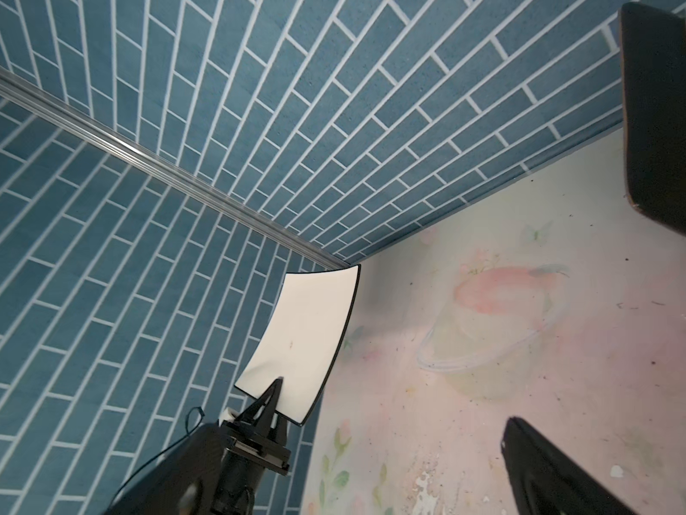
<question>The spot at pixel (244, 220) — depth in cm? No need to be exact. Format: JSON</question>
<answer>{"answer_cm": 80}</answer>
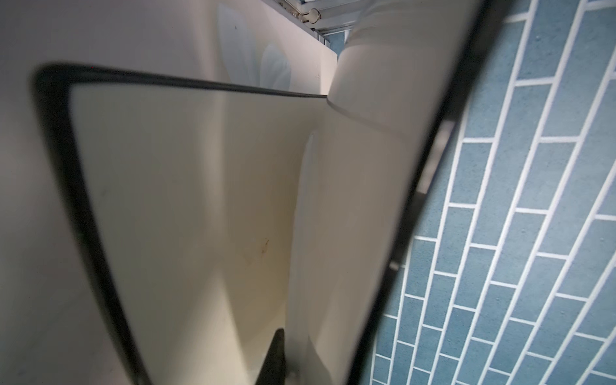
<question>The spot at pixel (510, 83) — depth in cm? No need to be exact. Format: JSON</question>
<answer>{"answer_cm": 29}</answer>
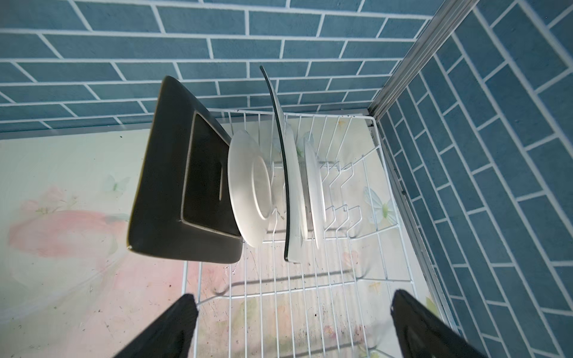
<question>The spot at pixel (326, 235) — depth in cm? No need to be exact. Format: JSON</question>
<answer>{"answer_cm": 42}</answer>
